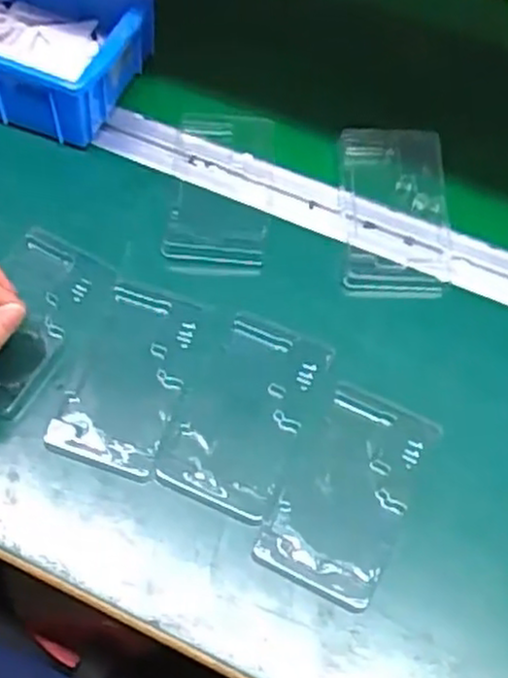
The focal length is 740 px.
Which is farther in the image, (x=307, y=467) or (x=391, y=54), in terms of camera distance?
(x=391, y=54)

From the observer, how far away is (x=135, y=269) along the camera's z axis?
0.517 metres

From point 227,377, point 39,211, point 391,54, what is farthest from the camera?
point 391,54

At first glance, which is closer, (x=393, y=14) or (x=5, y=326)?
(x=5, y=326)

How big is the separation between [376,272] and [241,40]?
337mm

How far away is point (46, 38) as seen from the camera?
0.615 metres

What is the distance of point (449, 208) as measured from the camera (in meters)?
0.568

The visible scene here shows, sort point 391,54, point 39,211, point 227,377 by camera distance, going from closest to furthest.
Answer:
point 227,377 < point 39,211 < point 391,54

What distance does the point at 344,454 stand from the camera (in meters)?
0.464

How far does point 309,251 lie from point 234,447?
0.511 ft

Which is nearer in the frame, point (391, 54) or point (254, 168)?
point (254, 168)

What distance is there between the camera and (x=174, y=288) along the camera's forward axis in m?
0.512

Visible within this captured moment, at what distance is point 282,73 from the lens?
0.780 meters

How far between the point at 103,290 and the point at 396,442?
21.7 centimetres

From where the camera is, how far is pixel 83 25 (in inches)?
23.98

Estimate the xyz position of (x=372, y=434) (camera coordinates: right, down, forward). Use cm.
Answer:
(7.3, 6.0, 46.8)

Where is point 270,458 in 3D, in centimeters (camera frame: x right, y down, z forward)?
(1.0, 7.5, 46.0)

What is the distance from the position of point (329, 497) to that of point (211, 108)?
30.8 cm

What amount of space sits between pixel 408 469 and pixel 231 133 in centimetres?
28.5

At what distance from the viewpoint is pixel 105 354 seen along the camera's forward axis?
488mm

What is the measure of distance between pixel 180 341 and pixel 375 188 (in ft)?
0.625

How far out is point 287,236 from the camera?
545 mm

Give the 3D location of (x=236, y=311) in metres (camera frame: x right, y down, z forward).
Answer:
(-0.012, -0.018, 0.506)
